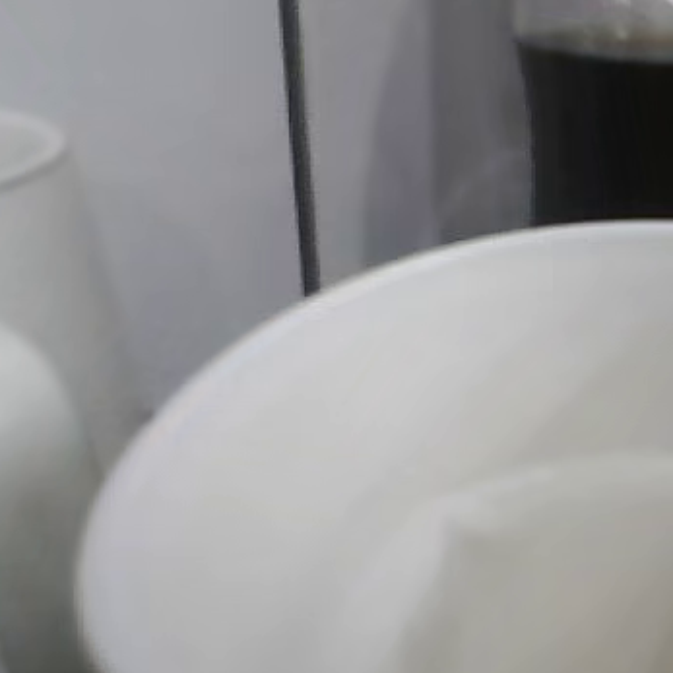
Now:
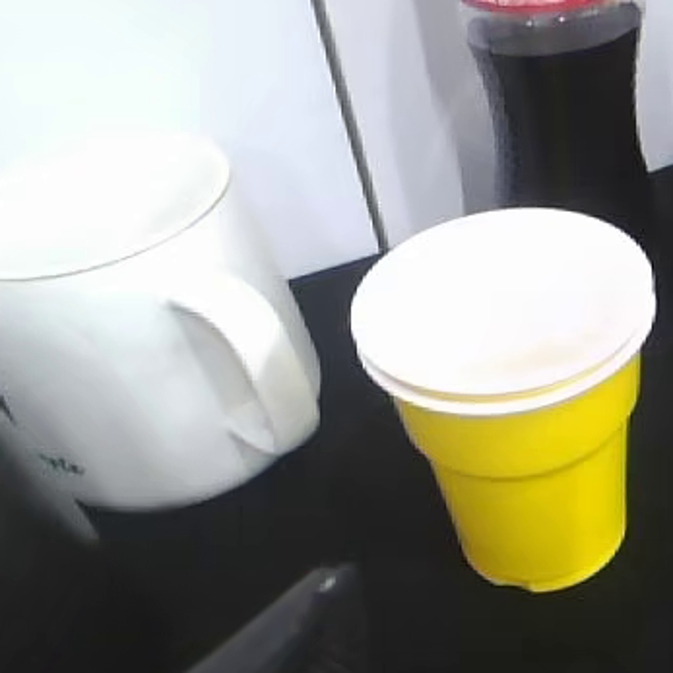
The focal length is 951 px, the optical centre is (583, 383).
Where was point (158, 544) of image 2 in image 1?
out of view
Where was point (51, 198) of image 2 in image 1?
out of view
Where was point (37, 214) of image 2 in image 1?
out of view
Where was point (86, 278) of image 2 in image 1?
out of view
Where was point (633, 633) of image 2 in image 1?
out of view
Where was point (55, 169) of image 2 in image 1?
out of view
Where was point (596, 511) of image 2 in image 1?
out of view
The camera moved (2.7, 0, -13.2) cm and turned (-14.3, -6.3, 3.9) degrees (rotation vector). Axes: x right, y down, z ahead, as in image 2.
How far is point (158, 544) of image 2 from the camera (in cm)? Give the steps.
Match in image 1: out of view, so can't triangulate
Depth by eye ≈ 27.3 cm
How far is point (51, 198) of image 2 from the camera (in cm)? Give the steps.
Match in image 1: out of view, so can't triangulate
Depth by eye ≈ 28.4 cm
